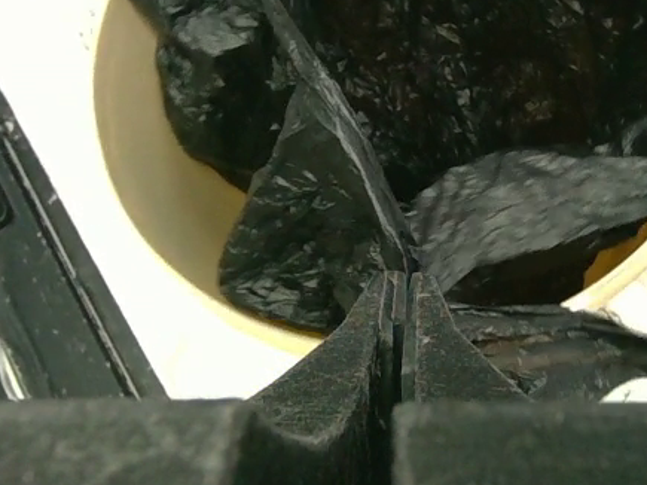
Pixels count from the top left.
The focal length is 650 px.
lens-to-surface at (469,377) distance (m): 0.083
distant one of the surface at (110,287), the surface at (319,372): surface at (110,287)
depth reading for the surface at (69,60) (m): 0.587
